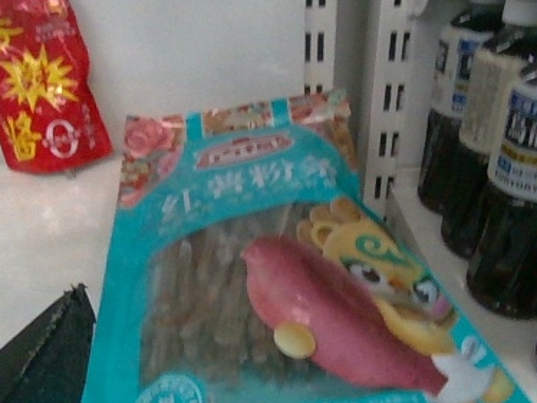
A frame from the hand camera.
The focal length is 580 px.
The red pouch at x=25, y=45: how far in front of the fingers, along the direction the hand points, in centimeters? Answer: 38.7 cm
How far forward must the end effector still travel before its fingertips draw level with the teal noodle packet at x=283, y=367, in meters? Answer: 0.106 m
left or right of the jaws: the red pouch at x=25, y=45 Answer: Left
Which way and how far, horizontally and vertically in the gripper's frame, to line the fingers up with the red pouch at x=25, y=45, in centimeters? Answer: Left: 20.8 cm and down: 7.0 cm
